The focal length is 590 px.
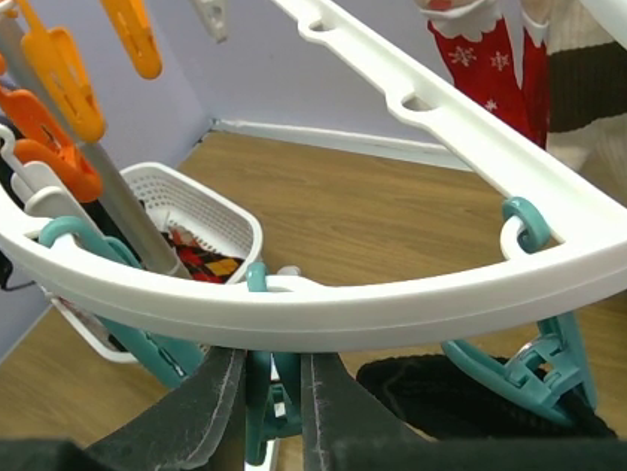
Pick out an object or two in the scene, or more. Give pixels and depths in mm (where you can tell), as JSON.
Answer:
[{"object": "black sock", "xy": [447, 398]}, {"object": "teal clip", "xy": [276, 413], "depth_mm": 129}]

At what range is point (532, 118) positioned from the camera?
0.466 metres

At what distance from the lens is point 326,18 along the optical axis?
0.677 feet

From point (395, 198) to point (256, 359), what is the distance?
67.9 centimetres

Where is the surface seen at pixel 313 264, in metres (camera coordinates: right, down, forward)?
(0.000, 0.038, 0.753)

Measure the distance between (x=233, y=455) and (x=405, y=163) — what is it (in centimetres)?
76.9

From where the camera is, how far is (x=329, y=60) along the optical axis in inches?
32.82

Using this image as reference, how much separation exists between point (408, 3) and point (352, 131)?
9.73 inches

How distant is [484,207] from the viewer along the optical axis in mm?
724

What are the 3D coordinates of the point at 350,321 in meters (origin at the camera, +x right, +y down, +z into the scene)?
(0.007, 0.016, 0.110)

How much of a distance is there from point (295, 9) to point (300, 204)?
24.67 inches

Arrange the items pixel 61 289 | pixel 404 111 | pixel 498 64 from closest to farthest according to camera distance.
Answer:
pixel 61 289
pixel 404 111
pixel 498 64

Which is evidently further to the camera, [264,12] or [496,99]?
[264,12]

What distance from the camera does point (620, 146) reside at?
475 millimetres

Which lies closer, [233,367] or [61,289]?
[233,367]

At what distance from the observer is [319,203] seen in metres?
0.830

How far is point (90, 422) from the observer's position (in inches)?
27.33

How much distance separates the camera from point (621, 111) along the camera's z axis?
45.8cm
